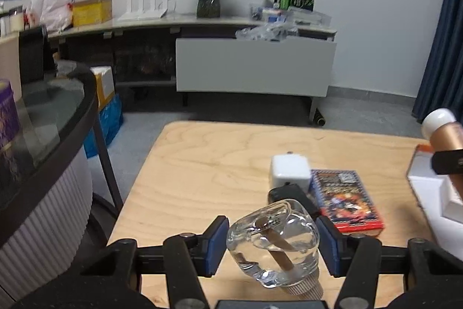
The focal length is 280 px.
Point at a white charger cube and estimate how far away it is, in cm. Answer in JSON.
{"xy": [291, 167], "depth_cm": 29.6}
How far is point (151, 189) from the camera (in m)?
0.284
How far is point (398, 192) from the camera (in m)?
0.323
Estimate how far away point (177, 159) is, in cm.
33.4
